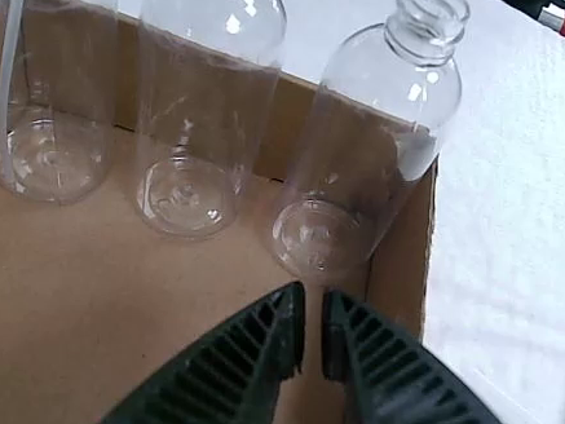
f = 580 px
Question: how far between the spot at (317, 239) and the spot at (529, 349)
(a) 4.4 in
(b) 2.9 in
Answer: a

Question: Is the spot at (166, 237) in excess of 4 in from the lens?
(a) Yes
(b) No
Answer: a

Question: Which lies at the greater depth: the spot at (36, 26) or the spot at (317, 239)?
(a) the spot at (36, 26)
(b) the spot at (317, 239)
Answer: b

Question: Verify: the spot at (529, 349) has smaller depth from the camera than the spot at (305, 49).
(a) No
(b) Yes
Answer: b

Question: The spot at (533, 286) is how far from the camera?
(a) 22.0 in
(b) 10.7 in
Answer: b

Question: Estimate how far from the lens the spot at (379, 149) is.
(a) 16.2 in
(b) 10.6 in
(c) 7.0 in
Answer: c

